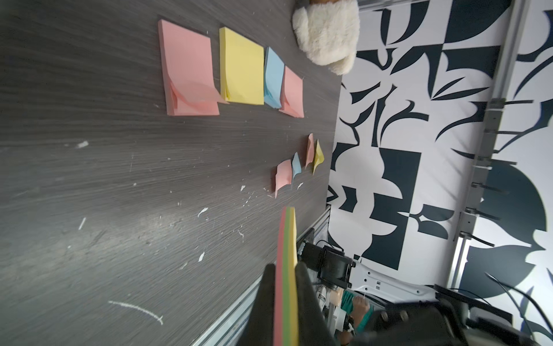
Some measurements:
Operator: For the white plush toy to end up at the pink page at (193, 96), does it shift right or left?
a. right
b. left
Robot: b
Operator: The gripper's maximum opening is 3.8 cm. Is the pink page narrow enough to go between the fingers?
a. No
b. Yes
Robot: a
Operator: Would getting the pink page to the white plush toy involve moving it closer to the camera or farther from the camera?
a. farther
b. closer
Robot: a
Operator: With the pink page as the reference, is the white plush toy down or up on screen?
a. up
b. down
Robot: a
